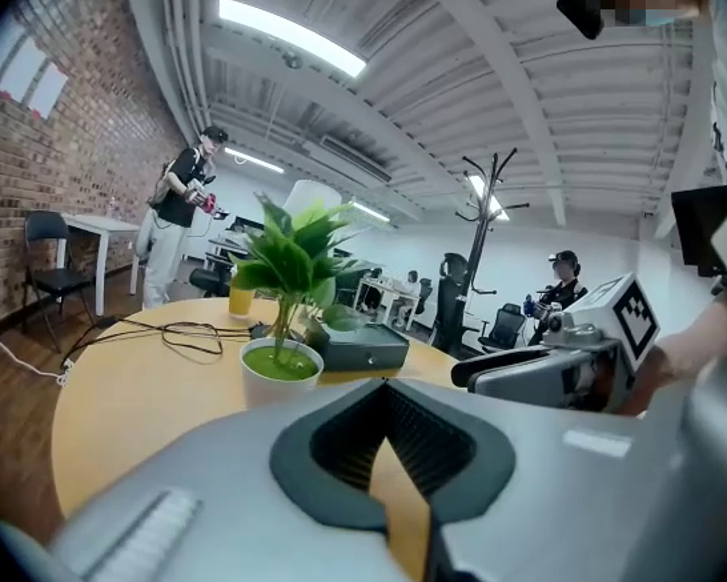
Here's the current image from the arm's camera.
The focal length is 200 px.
**Say the depth of the plant at (288, 253). Reply in plain English.**
The image puts the plant at (288, 253) at a depth of 18 centimeters.

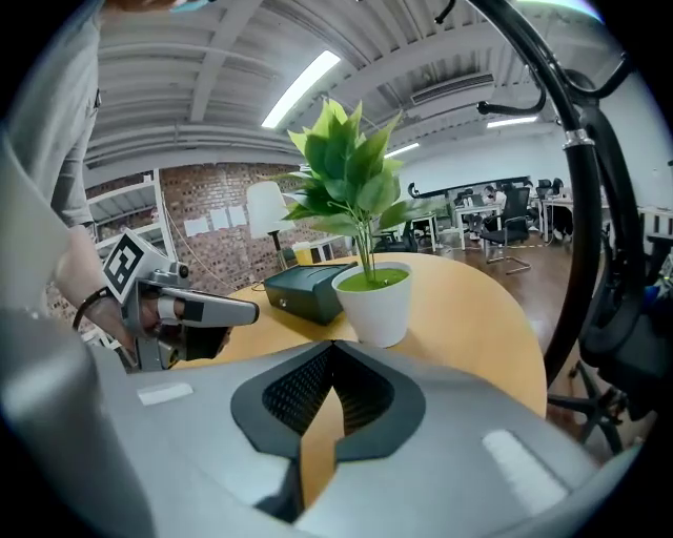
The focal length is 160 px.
**Say the depth of the plain white pot at (381, 304). Reply in plain English.**
The image puts the plain white pot at (381, 304) at a depth of 17 centimeters.

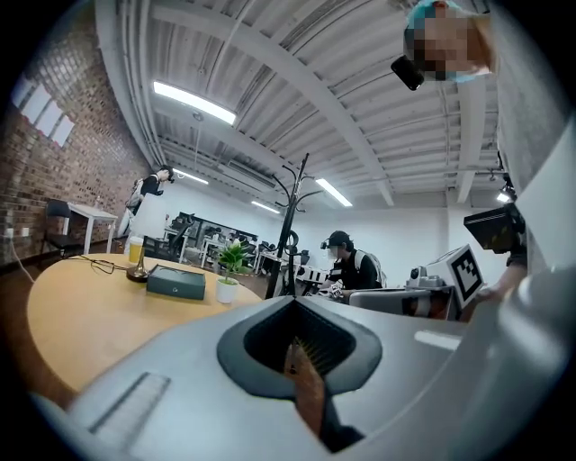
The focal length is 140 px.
**Say the depth of the surface at (393, 242). Reply in plain English.**
The image puts the surface at (393, 242) at a depth of 280 centimeters.

